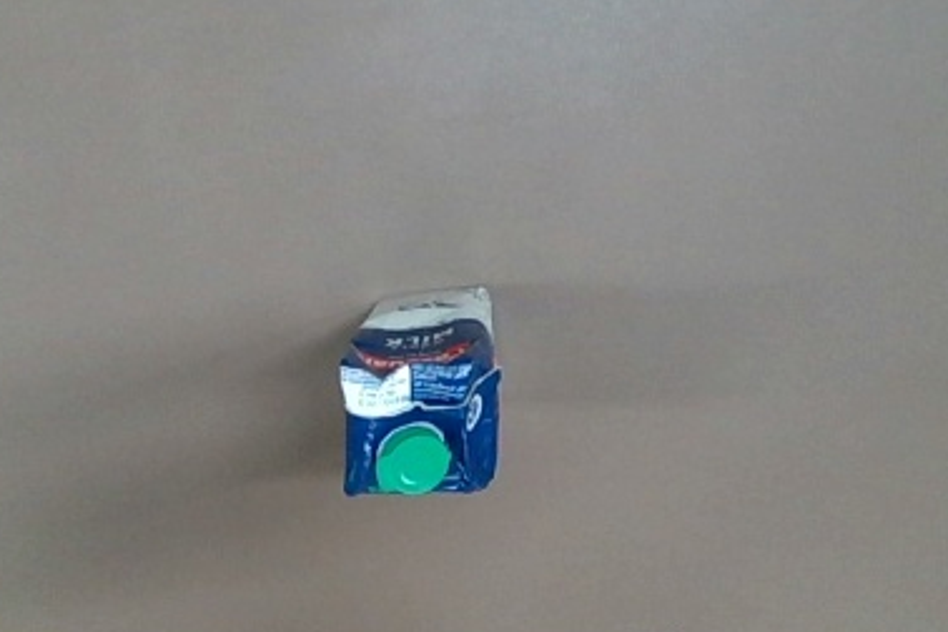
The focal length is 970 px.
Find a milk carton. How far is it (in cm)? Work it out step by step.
Location: (422, 395)
Edges: (342, 396), (498, 388)
Span in pixels = sqrt((498 - 342)^2 + (396 - 388)^2) = 156 px
Real span: about 7.6 cm
Depth = focal length * real span / span in pixels = 970 * 7.6 / 156 = 47.3 cm
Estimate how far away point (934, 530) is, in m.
0.651
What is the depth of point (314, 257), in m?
0.630
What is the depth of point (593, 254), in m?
0.625
